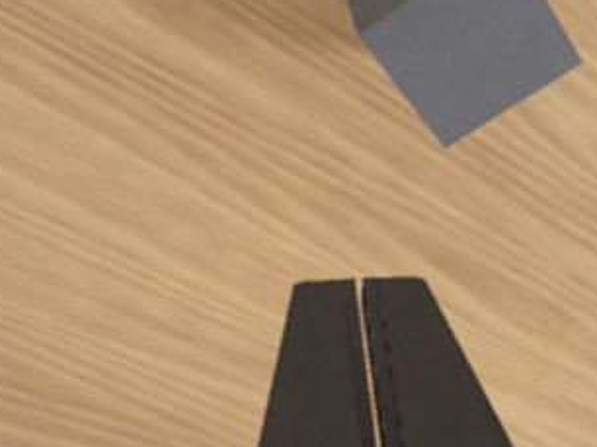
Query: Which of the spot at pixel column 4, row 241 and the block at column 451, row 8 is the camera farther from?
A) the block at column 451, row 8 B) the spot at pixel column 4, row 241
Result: B
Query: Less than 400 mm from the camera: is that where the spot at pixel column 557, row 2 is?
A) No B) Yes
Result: B
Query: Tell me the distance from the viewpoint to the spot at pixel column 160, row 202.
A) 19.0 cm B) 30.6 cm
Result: B
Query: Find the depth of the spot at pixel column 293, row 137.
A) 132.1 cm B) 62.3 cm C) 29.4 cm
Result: C
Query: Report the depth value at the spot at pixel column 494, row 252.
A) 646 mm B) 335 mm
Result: B
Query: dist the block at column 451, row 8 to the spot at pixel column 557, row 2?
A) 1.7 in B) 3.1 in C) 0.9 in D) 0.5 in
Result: B
